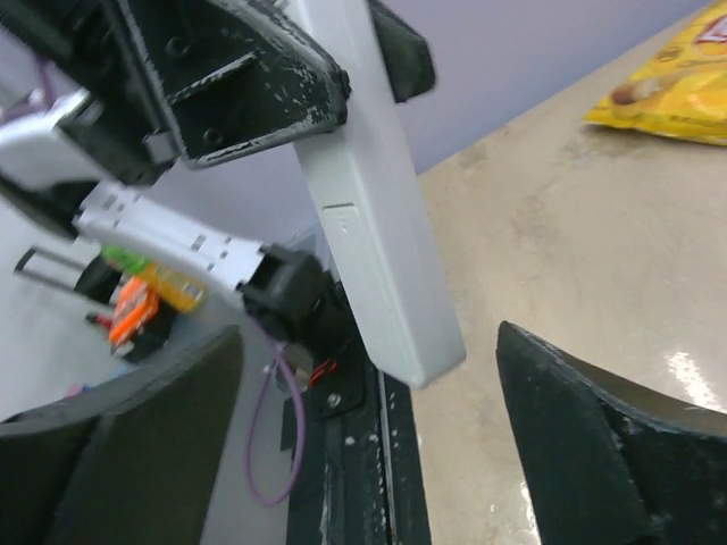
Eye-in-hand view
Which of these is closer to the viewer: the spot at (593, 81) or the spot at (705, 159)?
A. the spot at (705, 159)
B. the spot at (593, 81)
A
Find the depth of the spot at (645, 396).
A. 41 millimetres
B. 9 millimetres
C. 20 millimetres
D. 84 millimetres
D
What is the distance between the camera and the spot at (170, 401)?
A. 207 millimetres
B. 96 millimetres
B
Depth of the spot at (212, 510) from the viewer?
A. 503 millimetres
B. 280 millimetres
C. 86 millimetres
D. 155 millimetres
A
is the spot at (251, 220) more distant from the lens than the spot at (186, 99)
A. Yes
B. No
A
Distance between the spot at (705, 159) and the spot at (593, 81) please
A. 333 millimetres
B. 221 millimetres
B
